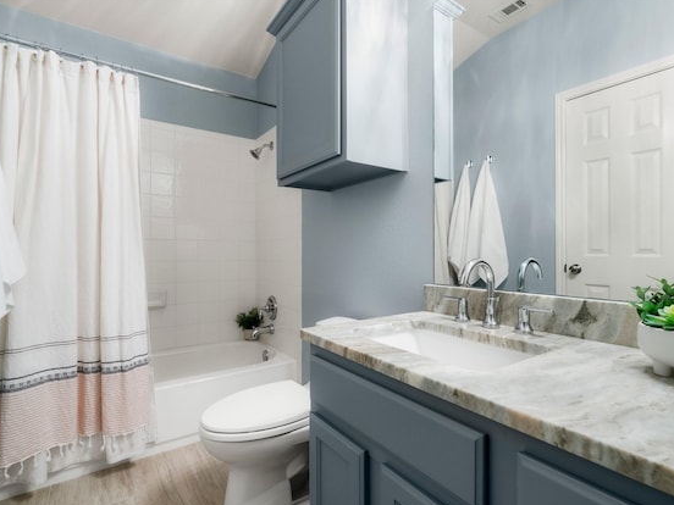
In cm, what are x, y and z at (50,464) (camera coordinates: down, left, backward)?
(98, 132, -168)

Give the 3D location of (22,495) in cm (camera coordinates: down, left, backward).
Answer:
(110, 142, -164)

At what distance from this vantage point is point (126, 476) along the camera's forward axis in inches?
69.5

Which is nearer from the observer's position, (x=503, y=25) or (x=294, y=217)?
(x=503, y=25)

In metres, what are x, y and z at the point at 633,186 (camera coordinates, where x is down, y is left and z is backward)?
(-0.16, -0.71, -0.80)

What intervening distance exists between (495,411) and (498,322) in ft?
2.05

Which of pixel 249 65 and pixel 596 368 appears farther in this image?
pixel 249 65

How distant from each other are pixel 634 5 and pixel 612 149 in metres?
0.35

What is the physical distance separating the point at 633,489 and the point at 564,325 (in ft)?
1.97

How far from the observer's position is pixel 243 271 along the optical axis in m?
2.91

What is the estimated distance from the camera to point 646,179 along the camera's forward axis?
0.78 m

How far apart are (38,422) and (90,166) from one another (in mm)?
1185

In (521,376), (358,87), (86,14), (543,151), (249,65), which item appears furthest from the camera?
(249,65)

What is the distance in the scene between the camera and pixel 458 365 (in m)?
1.03

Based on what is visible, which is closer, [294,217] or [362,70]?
[362,70]

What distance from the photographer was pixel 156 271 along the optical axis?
2.57m

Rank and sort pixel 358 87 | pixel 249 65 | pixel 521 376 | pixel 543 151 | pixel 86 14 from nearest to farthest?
pixel 521 376 < pixel 543 151 < pixel 358 87 < pixel 86 14 < pixel 249 65

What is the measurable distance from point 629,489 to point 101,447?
2166 millimetres

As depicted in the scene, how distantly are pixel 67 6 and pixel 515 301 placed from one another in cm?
291

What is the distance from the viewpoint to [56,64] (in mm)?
1709

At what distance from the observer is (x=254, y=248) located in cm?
297

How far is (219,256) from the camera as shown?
281 centimetres

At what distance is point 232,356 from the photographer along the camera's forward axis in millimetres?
2753
